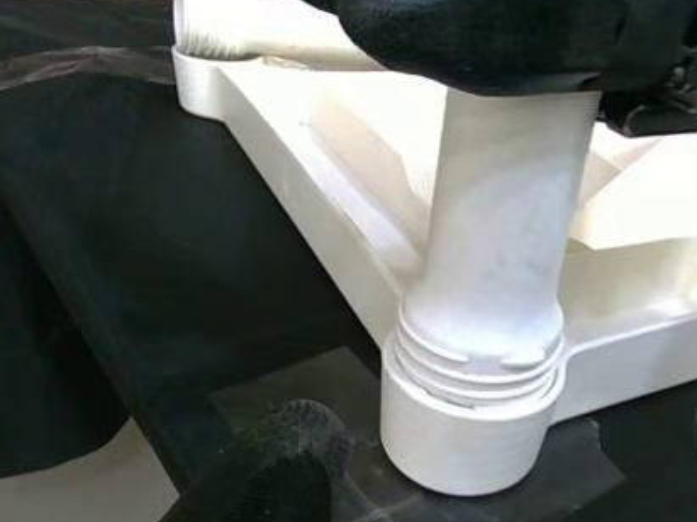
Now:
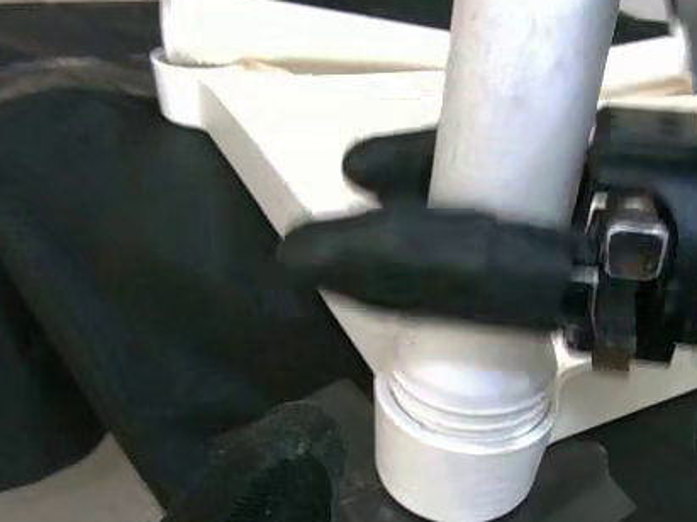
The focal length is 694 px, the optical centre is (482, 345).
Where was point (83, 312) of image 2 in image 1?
[97, 281]
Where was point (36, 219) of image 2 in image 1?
[56, 194]
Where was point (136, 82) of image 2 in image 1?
[157, 71]
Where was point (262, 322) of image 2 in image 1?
[270, 297]
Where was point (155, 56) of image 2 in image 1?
[174, 48]
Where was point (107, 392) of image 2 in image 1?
[116, 355]
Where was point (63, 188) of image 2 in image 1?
[84, 167]
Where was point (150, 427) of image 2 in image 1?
[155, 389]
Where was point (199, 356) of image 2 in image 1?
[207, 326]
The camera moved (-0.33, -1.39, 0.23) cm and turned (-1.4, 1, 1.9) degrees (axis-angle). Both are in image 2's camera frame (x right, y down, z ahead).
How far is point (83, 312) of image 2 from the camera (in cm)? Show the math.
Same point in image 1: (97, 281)
Lens distortion: small
Without the rotation = (97, 281) rotated by (1.4, -1, -1.9) degrees = (78, 276)
Disparity in y = 276 - 312 = -36 px
Pixels from centre = 276 - 345 = -69 px
Depth = (focal length · move down - pixels from centre · move ahead) / disparity = (694 · (-1.39) - (-69) · 0.23) / (-36) = (-964.66 - (-15.87)) / (-36) = -948.79 / (-36) = 26.4 cm
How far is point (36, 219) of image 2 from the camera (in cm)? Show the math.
Same point in image 1: (56, 194)
Lens distortion: small
Without the rotation = (56, 194) rotated by (1.4, -1, -1.9) degrees = (32, 189)
Disparity in y = 189 - 219 = -30 px
Pixels from centre = 189 - 345 = -156 px
Depth = (focal length · move down - pixels from centre · move ahead) / disparity = (694 · (-1.39) - (-156) · 0.23) / (-30) = (-964.66 - (-35.88)) / (-30) = -928.78 / (-30) = 31.0 cm
